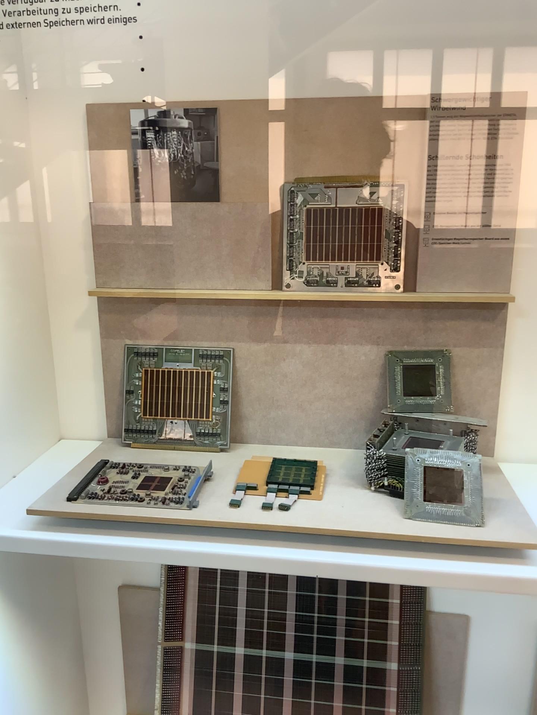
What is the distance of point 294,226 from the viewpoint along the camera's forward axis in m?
0.93

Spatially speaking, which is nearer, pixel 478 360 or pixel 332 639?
pixel 478 360

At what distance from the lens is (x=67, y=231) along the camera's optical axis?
3.67 feet

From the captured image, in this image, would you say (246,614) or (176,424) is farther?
(246,614)

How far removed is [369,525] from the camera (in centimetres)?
82

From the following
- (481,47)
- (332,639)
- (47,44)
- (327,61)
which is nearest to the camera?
(481,47)

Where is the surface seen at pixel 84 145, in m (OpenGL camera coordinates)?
(-0.34, 0.38, -1.10)

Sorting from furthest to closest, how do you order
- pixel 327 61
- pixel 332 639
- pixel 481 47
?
pixel 332 639 > pixel 327 61 > pixel 481 47

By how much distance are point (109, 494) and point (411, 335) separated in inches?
20.7

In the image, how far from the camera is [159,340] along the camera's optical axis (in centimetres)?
96

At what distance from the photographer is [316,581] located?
1184 mm

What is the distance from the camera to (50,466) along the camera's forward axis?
105 cm

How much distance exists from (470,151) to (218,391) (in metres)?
0.55

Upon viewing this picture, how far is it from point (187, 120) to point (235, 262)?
9.9 inches

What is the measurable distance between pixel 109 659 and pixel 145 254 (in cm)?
89

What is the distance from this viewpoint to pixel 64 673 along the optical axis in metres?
1.26

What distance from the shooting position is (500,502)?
86 centimetres

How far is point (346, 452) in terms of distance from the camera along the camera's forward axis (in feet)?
3.38

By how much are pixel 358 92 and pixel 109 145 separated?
0.44m

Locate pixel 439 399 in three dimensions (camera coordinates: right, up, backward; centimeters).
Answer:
(27, -8, -95)

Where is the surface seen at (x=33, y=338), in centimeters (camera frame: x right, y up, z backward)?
(-43, 2, -109)

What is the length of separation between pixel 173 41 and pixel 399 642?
1.17 meters

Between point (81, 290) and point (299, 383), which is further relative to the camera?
point (81, 290)
